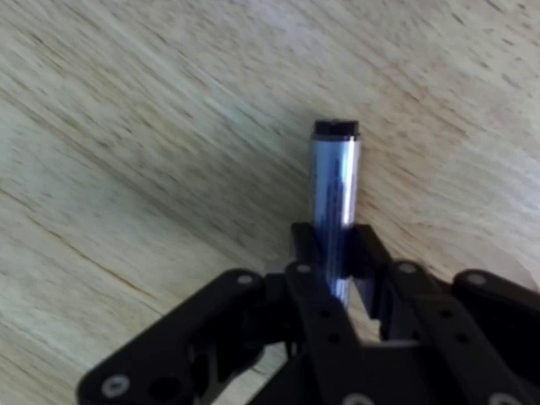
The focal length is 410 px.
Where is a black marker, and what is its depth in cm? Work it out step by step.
Location: (335, 174)
Opposite edges: (313, 210), (355, 212)
Span in the image = √((355 − 313)² + (212 − 210)²) = 42 px
Real span ≈ 1.6 cm
Distance = focal length × real span / span in the image = 410 × 1.6 / 42 = 15.6 cm
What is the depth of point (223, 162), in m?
0.172
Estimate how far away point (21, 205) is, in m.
0.181
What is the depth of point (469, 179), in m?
0.170
